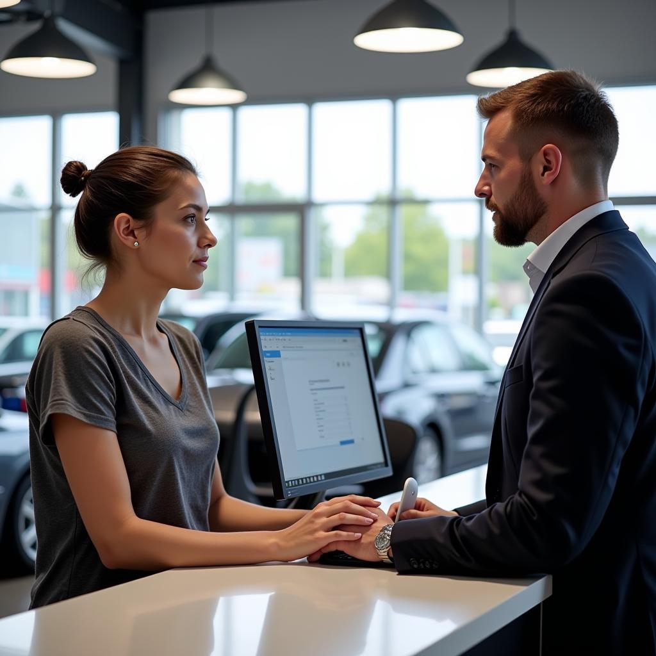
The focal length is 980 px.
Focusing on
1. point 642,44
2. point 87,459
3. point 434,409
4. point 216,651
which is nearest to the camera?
point 216,651

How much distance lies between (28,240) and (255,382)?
11.0 m

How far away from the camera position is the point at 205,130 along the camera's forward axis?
452 inches

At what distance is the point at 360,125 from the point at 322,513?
9199 millimetres

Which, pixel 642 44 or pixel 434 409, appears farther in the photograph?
pixel 642 44

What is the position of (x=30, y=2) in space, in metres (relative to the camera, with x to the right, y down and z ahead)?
(-2.15, -2.35, 7.07)

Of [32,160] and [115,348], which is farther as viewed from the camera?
[32,160]

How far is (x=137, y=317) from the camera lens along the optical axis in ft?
7.18

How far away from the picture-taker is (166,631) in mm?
1468

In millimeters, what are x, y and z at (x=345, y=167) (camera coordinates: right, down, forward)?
(197, -1793, 10945)

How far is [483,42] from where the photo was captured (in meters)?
9.96

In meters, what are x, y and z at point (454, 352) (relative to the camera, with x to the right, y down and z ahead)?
(0.97, 0.18, 7.50)

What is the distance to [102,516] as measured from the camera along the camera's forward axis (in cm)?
187

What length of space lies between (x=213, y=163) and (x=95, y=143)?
155 cm

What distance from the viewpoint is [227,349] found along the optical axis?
21.7 feet

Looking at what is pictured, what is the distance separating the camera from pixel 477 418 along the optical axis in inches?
291

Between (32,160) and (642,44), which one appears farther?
(32,160)

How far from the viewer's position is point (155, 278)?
7.29 ft

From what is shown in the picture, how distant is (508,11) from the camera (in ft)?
32.6

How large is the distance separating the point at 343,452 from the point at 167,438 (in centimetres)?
47

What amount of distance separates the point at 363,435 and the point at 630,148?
839cm

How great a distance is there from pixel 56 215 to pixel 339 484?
10572 millimetres

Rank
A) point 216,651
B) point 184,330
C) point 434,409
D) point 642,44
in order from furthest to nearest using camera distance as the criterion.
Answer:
point 642,44 > point 434,409 > point 184,330 > point 216,651
